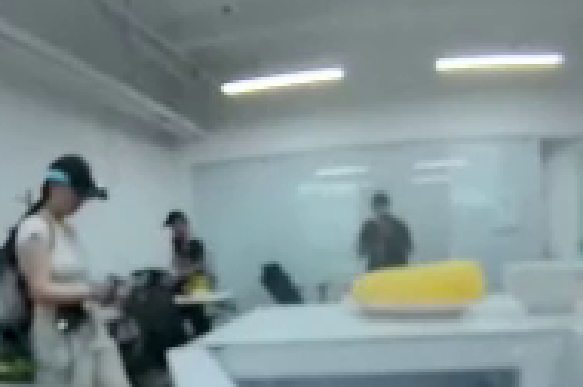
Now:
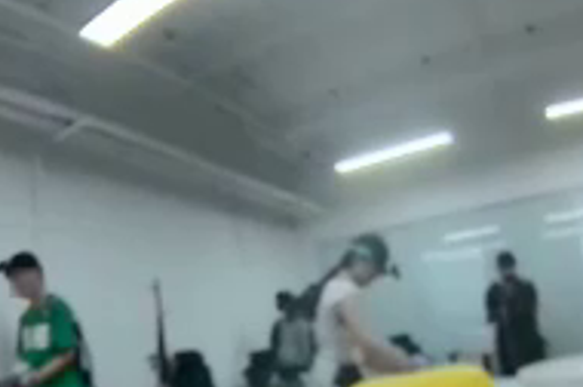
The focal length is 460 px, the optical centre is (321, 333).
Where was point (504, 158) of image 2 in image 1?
[385, 101]
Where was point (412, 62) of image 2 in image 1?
out of view
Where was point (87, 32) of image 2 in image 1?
out of view
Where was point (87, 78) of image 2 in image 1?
out of view
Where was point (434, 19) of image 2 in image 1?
out of view
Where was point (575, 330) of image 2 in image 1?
hidden
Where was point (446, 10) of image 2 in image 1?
out of view
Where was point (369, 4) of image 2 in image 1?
out of view
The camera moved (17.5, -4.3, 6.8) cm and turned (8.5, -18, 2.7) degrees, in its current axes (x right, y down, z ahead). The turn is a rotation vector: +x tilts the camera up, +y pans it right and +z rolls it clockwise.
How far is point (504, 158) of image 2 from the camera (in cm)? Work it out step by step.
In image 1: (385, 101)
Lens distortion: too large to triangulate
Depth by eye ~ 490.4 cm
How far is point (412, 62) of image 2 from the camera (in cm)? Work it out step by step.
In image 1: out of view, so can't triangulate
Depth by eye ~ 432.0 cm
